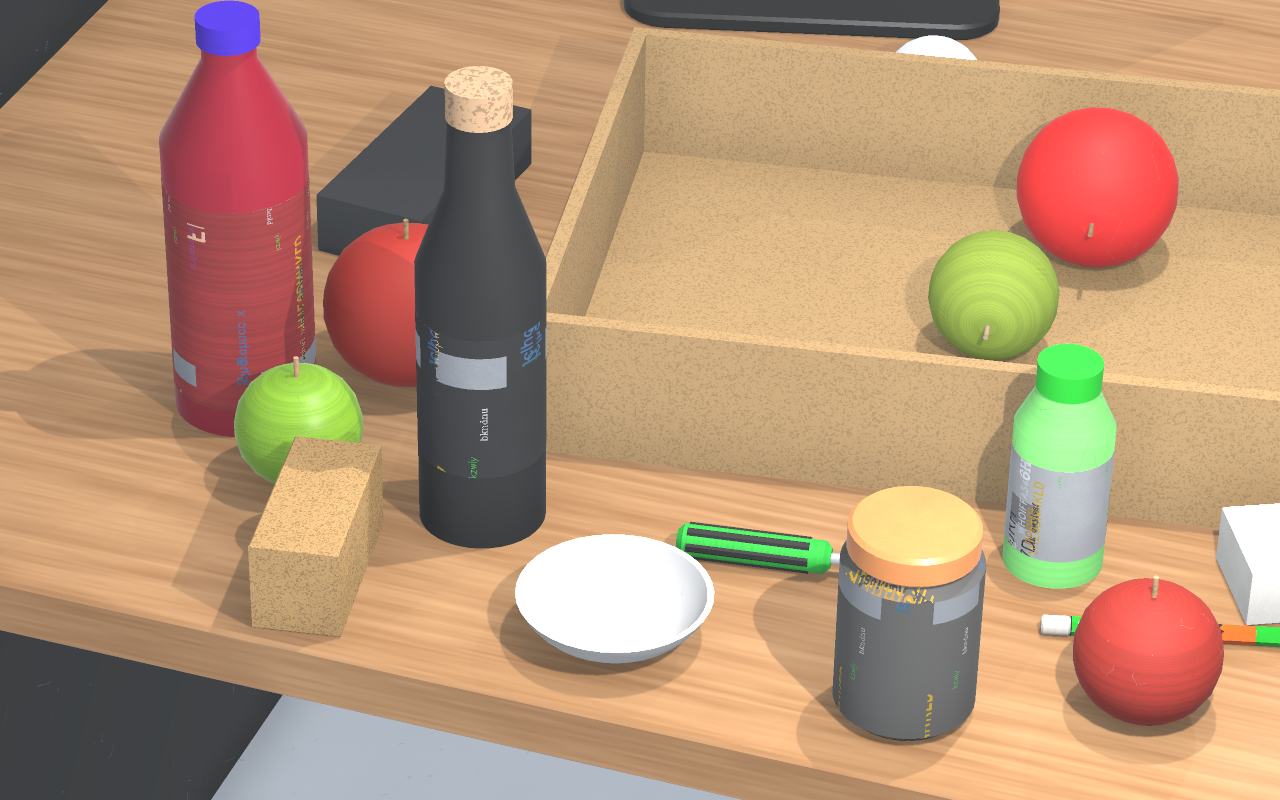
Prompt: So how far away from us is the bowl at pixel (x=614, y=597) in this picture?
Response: 173 centimeters

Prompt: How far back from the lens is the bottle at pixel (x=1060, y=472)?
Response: 171 centimeters

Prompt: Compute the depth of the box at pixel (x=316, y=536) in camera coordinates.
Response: 169 centimeters

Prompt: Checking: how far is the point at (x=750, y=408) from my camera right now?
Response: 180 centimeters

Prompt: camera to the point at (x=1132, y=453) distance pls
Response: 177 centimeters

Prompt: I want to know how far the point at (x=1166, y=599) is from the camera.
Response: 164 centimeters

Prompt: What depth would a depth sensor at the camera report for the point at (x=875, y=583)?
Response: 161 centimeters

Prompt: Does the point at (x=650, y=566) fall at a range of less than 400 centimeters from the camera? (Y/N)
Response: Y

